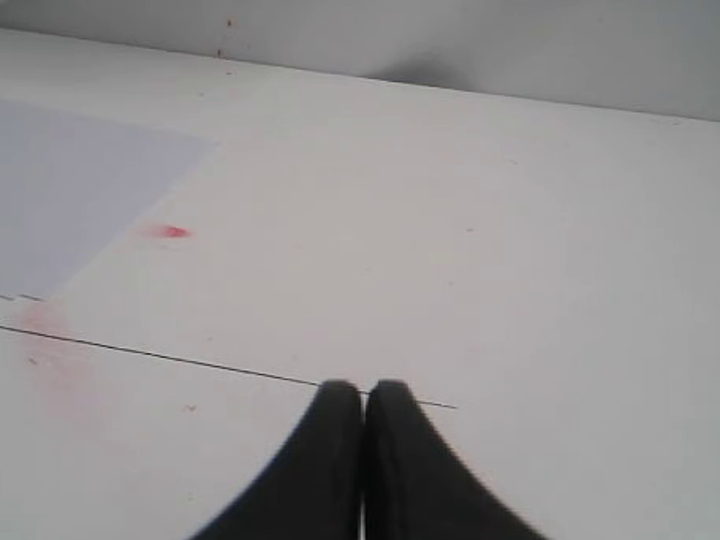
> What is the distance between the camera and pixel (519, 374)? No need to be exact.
From the lens, pixel (519, 374) is about 0.40 metres away.
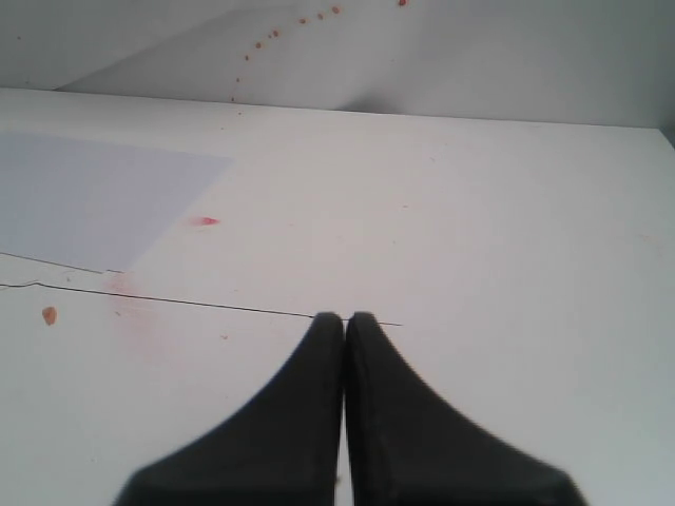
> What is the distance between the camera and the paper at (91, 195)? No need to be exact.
From the lens, the paper at (91, 195) is about 0.52 metres away.
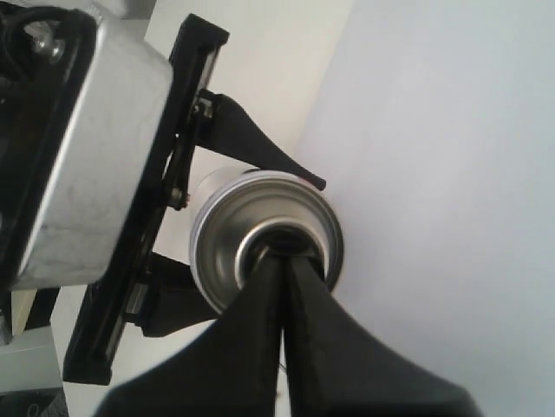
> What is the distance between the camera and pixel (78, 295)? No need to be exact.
From the lens, pixel (78, 295) is about 0.73 metres away.
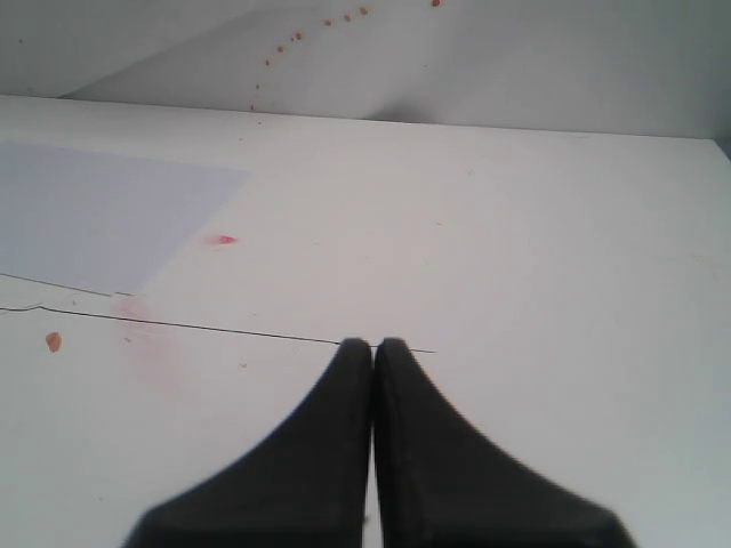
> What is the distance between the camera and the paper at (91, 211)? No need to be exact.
From the lens, the paper at (91, 211) is about 0.52 metres away.
